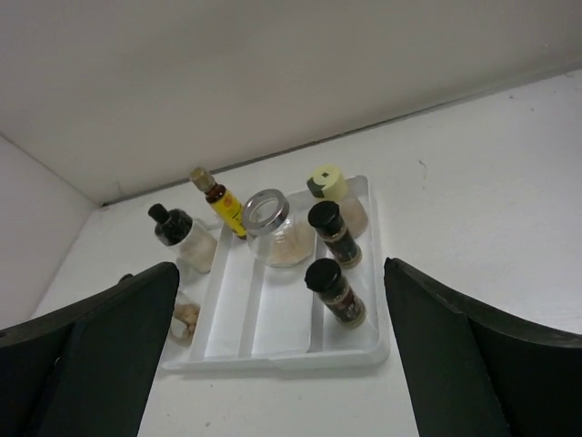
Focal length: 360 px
the small black-capped bottle seen at (324, 218) left/right from fingers (centimetres): right 4.4
